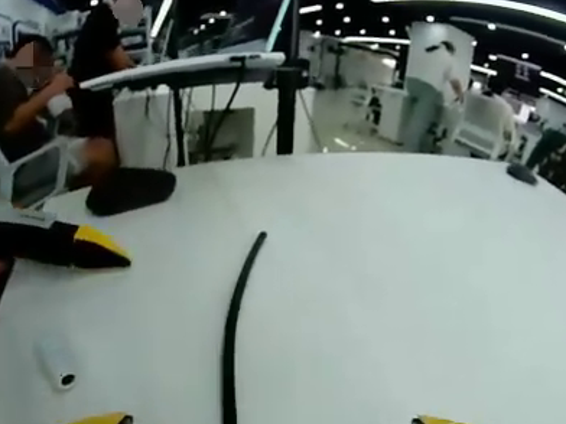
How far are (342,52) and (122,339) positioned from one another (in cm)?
586.4

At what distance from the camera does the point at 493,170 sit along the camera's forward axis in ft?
1.937

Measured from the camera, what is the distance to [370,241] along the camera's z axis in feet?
0.815

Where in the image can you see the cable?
[230, 365]

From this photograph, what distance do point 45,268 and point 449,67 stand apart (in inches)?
149.58

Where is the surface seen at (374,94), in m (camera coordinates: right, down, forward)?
(1.316, -1.736, 4.065)

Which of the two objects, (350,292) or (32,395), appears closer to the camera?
(32,395)

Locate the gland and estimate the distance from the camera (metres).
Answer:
[55,367], 0.115 metres

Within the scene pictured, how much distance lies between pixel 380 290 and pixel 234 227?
127 millimetres

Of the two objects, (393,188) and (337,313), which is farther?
(393,188)

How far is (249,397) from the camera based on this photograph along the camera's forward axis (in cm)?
11.9

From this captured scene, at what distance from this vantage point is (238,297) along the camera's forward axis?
0.573ft

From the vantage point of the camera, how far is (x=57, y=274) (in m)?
0.181

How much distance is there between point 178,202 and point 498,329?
29.7 cm

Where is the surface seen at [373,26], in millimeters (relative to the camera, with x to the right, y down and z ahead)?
(1675, -3484, 4717)

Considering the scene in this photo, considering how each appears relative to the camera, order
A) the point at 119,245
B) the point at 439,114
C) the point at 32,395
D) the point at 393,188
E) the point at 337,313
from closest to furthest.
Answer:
the point at 32,395
the point at 337,313
the point at 119,245
the point at 393,188
the point at 439,114

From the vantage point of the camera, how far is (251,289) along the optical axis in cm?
18.6

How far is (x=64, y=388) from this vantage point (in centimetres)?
10.5

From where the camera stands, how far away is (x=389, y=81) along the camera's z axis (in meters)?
4.891
